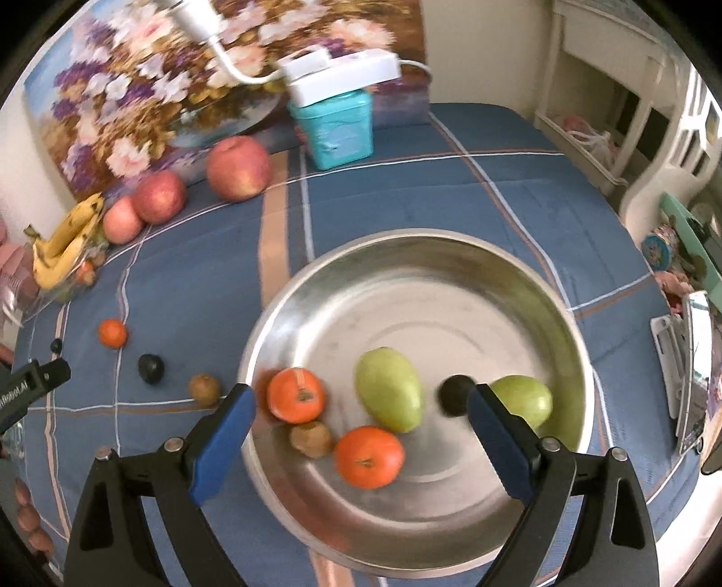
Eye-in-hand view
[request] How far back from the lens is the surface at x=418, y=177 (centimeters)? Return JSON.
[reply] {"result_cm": 27.1}
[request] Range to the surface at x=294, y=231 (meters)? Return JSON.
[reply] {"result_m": 0.243}
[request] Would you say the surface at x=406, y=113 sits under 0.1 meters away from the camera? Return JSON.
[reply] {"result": false}
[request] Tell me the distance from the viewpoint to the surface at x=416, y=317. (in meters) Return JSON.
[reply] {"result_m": 0.204}
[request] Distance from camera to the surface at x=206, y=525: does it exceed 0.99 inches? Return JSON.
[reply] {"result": true}
